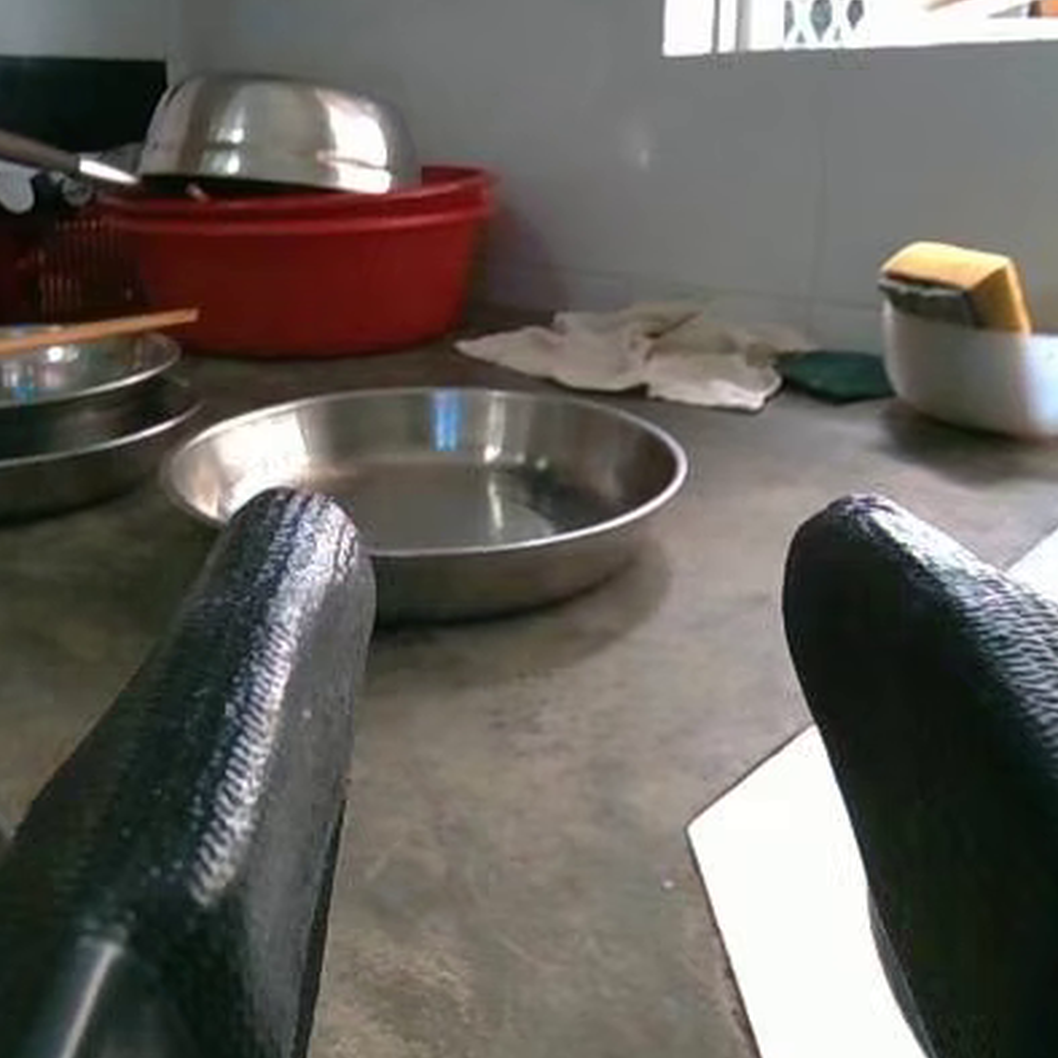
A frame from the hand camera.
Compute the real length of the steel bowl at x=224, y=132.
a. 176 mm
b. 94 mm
a
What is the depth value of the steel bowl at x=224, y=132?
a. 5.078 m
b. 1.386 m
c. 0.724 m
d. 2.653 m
c
